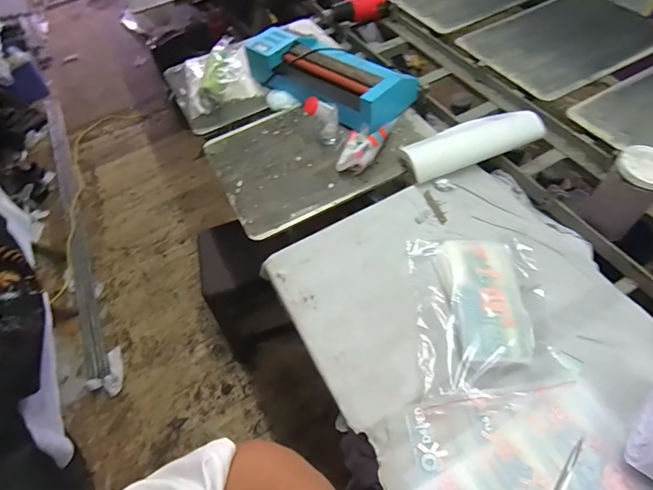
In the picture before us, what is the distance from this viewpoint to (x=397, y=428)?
648 millimetres

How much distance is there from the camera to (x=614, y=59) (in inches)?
44.16

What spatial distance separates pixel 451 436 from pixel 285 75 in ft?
3.335

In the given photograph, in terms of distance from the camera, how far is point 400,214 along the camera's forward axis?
90.4 centimetres

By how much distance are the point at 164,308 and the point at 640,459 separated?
167.2 cm

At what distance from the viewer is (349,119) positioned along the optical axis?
106.2 centimetres

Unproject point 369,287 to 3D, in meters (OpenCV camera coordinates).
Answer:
(0.088, 0.086, 0.803)

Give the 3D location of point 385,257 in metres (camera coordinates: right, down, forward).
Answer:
(0.125, 0.026, 0.836)

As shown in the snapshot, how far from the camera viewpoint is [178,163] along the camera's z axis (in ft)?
7.362

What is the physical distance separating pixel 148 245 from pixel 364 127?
1.391m

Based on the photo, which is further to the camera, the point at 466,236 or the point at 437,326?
the point at 466,236

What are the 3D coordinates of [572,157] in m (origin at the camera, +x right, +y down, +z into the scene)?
(0.603, -0.215, 0.955)

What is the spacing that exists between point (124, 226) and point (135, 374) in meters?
0.818

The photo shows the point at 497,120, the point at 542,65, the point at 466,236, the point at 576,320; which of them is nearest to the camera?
the point at 576,320

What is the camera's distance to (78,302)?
1.816 metres

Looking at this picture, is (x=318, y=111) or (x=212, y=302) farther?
(x=212, y=302)

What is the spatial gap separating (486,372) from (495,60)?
97.7 cm

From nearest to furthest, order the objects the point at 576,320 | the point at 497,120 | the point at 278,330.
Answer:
1. the point at 576,320
2. the point at 497,120
3. the point at 278,330

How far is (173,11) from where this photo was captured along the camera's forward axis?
229.7cm

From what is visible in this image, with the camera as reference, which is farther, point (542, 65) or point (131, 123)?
point (131, 123)

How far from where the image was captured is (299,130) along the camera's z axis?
43.61 inches

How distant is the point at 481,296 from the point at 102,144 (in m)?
2.482

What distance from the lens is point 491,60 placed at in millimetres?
1191
